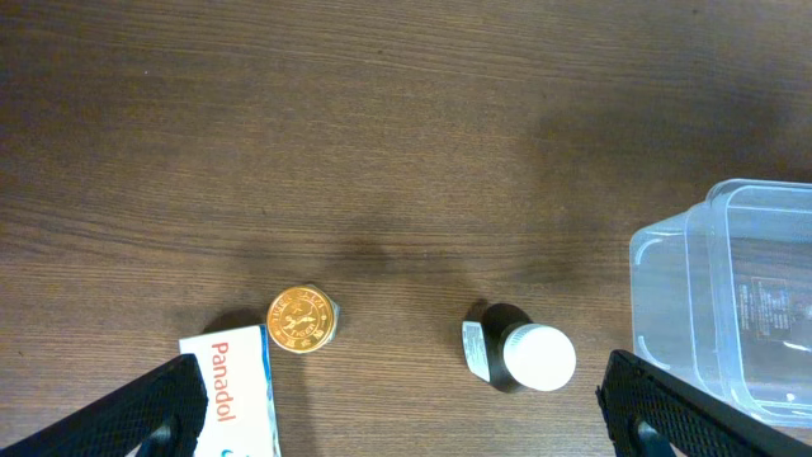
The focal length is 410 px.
[request] Was the camera aimed too far right to have the box at pixel <232, 353> centred?
[reply] yes
[request] After spinning the image half a turn, is the container at pixel <720, 259> on the left-hand side?
[reply] yes
